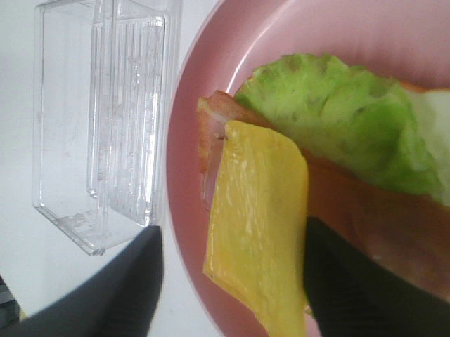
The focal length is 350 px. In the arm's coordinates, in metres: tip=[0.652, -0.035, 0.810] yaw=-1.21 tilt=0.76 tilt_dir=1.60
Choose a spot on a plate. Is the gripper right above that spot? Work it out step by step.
Plate: pixel (399, 38)
Where the gripper would land: (237, 241)
Offset right in the picture ≈ 0.031 m
Offset up in the picture ≈ 0.076 m
Picture right, in the arm's axes = (cos(yaw), sin(yaw)) = (cos(-1.21), sin(-1.21)) = (0.353, -0.936)
Picture up, in the arm's axes = (-sin(yaw), cos(yaw)) = (0.936, 0.353)
Move = offset right × picture right + offset up × picture up = 0.031 × (0.353, -0.936) + 0.076 × (0.936, 0.353) = (0.082, -0.002) m
Goal = tip + move = (0.652, -0.035) + (0.082, -0.002) = (0.734, -0.037) m
Distance to move = √(0.082² + (-0.002)²) = 0.082 m
Lined up (within 0.02 m)? 0.082 ≥ 0.02, so no
